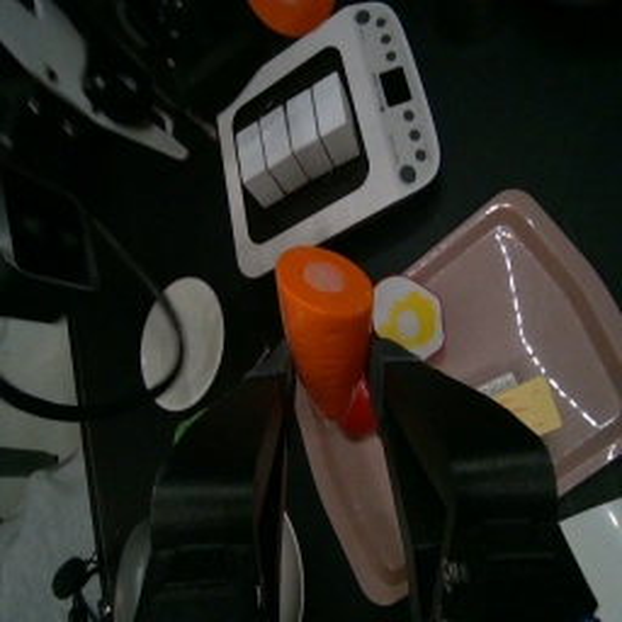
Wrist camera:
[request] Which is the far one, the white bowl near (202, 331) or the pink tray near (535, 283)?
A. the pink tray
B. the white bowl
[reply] B
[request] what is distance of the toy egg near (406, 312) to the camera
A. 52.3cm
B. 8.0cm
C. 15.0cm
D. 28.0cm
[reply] D
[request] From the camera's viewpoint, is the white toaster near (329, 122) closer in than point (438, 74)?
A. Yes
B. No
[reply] A
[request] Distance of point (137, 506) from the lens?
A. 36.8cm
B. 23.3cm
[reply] A
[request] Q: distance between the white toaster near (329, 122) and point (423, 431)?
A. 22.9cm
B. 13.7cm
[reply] A
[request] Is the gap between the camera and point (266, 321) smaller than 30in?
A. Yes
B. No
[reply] A
